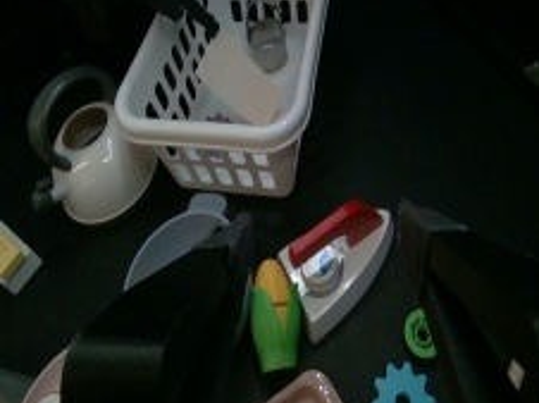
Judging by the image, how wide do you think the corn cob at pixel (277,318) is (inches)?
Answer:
~1.6 in.
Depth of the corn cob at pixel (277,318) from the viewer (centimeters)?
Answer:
~32.2 cm.
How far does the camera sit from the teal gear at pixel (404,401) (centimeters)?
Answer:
~31.5 cm.
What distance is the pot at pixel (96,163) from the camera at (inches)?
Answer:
~15.7 in.
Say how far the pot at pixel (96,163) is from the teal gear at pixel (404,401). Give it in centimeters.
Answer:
~35.5 cm.
